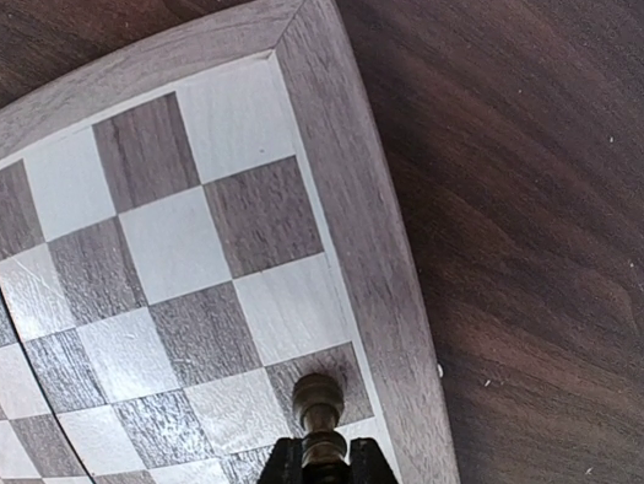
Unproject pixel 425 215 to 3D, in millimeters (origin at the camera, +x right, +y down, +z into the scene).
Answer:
(38, -10, 152)

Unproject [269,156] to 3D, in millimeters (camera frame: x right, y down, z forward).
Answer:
(-16, -25, 121)

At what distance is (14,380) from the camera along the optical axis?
12.6 centimetres

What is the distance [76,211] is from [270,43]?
82 mm

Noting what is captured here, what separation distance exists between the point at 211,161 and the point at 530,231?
12.5cm

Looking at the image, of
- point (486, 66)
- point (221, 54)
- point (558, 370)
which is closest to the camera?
point (221, 54)

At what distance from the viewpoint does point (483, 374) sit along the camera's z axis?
0.537 ft

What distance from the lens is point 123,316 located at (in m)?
0.125

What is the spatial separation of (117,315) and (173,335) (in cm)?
2.1

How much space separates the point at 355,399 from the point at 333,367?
15mm

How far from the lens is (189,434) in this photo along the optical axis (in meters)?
0.133

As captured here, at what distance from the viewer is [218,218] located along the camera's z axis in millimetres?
123

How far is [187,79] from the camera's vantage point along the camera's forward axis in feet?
0.381

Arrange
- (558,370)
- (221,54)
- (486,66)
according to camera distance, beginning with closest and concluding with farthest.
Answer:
(221,54) < (486,66) < (558,370)

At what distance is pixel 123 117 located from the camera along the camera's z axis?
0.116 meters

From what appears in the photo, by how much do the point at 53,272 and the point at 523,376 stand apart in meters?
0.193

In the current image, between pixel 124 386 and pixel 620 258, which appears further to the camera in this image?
pixel 620 258

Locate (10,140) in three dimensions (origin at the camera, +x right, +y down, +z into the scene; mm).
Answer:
(-108, -35, 113)

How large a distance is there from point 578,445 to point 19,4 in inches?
13.67

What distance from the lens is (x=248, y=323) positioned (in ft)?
0.421

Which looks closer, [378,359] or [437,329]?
[378,359]

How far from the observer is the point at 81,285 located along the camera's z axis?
123mm

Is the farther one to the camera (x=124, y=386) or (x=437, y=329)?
(x=437, y=329)
